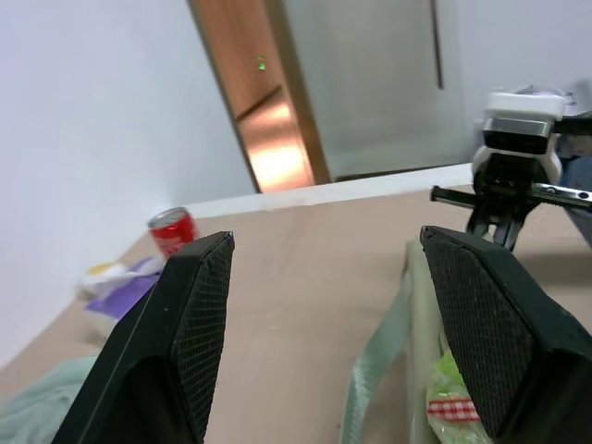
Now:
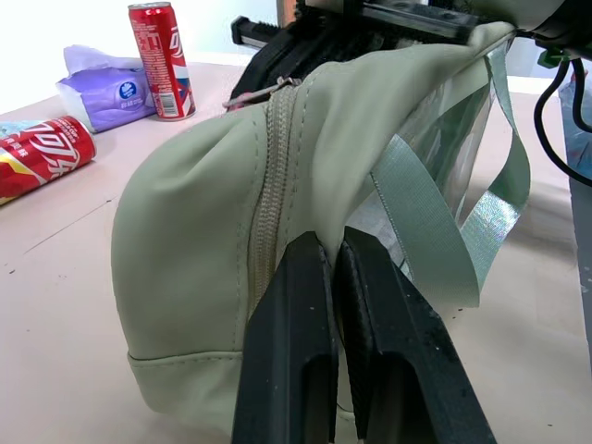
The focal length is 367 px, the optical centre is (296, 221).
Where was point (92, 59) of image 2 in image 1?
[120, 282]
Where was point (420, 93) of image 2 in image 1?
out of view
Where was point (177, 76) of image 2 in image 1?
hidden
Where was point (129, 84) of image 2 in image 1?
hidden
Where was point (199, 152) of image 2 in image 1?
out of view
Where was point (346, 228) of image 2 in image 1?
out of view
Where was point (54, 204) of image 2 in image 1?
out of view
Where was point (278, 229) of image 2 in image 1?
out of view
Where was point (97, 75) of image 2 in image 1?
[128, 293]
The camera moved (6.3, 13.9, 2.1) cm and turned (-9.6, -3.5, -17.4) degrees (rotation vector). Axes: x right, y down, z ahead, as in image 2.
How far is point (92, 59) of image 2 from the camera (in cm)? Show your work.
Match in image 1: (120, 282)
Lens distortion: small
Without the rotation = (120, 282) rotated by (9.6, 3.5, 17.4) degrees = (146, 170)
Shift in y = 170 - 59 = 111 px
Pixels from centre = 170 - 221 = -51 px
Depth = (focal length * move down - pixels from centre * move ahead) / shift = (367 * 13.9 - (-51) * 2.1) / 111 = (5101.3 - (-107.1)) / 111 = 5208.4 / 111 = 46.9 cm
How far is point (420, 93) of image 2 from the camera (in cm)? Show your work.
Match in image 1: out of view, so can't triangulate
Estimated depth ~ 10.6 cm
